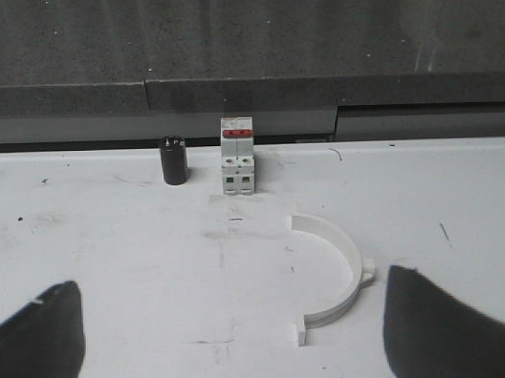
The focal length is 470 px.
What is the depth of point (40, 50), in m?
0.606
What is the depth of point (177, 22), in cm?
65.9
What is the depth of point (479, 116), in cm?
57.6
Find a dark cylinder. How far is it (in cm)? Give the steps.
Pixel: (172, 149)
Opposite edges: (171, 135), (176, 185)
Span in the image = sqrt((176 - 171)**2 + (185 - 135)**2) = 50 px
Physical span ~ 5.8 cm
Depth = focal length * physical span / span in the image = 470 * 5.8 / 50 = 54.5 cm
